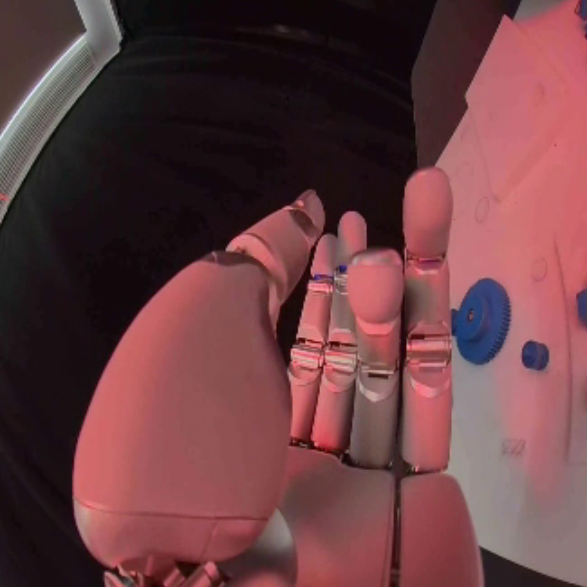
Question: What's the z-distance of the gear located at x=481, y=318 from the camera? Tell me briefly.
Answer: That's 6.6 in.

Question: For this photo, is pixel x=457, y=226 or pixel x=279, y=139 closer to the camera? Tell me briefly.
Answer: It's pixel x=457, y=226.

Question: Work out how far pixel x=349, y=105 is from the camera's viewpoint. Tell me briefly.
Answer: Roughly 32.5 in.

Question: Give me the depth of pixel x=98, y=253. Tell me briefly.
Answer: Roughly 24.5 in from the viewpoint.

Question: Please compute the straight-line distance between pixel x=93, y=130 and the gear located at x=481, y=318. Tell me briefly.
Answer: Roughly 53.4 in.

